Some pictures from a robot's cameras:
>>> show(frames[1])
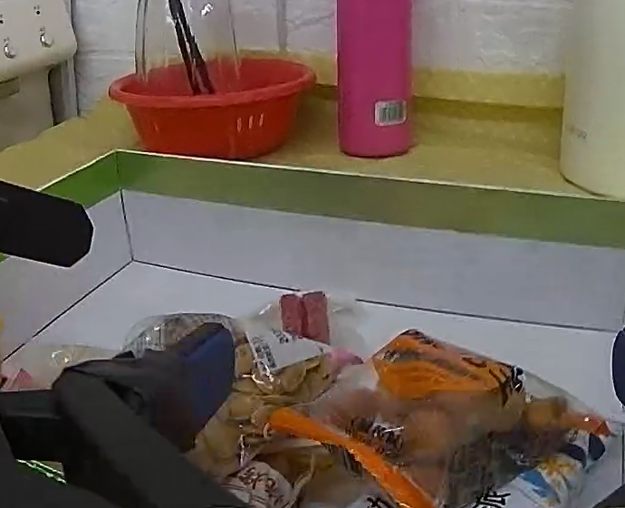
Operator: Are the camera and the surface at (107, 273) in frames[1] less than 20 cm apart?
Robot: no
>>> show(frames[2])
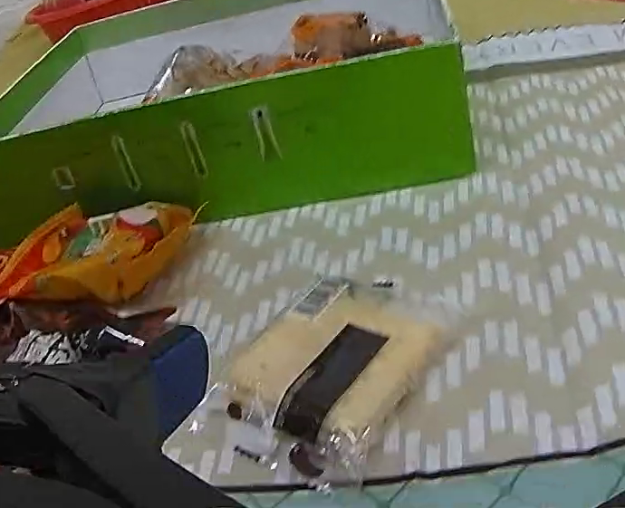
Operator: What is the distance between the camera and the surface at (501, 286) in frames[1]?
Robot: 30.7 cm
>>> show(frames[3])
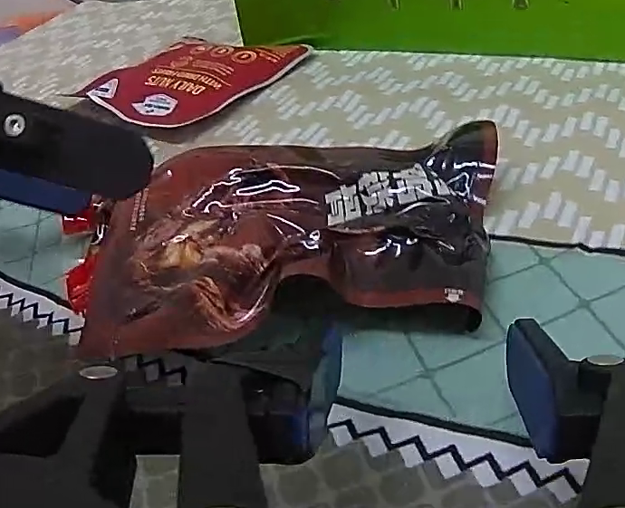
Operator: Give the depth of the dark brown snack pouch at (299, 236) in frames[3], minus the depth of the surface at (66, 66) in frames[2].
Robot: -26.9 cm
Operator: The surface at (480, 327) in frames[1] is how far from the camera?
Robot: 31.4 cm
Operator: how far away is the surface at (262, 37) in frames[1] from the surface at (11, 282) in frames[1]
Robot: 44.6 cm
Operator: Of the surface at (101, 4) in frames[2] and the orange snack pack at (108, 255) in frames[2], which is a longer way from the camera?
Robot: the surface at (101, 4) in frames[2]
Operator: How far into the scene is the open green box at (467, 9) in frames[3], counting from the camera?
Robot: 34.5 cm
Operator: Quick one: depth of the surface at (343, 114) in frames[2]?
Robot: 30.0 cm
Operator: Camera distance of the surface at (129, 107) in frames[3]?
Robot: 37.6 cm
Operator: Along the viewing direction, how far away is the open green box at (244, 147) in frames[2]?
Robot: 31.4 cm
